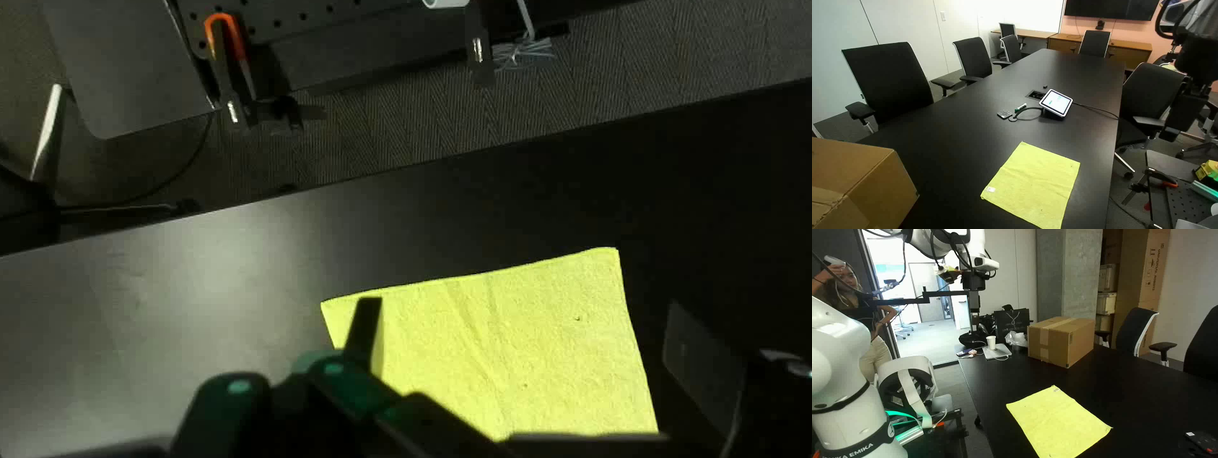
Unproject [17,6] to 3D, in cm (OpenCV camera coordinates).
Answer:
(-104.5, -59.6, 148.7)

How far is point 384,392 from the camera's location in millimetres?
103

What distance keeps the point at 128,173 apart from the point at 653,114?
4.690ft

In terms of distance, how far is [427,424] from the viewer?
0.292 feet

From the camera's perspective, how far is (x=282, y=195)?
0.646 meters

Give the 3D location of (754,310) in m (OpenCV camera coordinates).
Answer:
(0.391, 0.092, 0.577)

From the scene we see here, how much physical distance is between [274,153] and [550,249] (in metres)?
1.006

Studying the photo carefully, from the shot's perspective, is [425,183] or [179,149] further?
[179,149]

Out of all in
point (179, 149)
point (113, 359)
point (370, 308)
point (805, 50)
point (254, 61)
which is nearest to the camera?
point (370, 308)

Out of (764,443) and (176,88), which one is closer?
(764,443)

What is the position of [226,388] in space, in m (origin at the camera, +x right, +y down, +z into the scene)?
(-0.036, 0.031, 0.106)

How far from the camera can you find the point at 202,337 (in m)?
0.719

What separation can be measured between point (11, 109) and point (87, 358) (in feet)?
3.724

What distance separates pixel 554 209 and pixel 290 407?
0.523 metres

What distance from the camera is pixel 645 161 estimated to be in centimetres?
55.9

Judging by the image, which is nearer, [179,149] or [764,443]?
[764,443]

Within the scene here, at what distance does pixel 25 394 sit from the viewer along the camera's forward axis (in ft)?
2.627

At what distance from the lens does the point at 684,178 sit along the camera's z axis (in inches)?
21.87

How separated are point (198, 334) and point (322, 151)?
0.778 meters

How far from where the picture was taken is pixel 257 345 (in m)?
0.710

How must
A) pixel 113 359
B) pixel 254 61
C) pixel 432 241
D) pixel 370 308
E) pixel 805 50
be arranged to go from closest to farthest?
pixel 370 308 → pixel 254 61 → pixel 432 241 → pixel 113 359 → pixel 805 50

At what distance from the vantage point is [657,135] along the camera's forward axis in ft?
1.806

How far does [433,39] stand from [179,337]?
1.691 feet
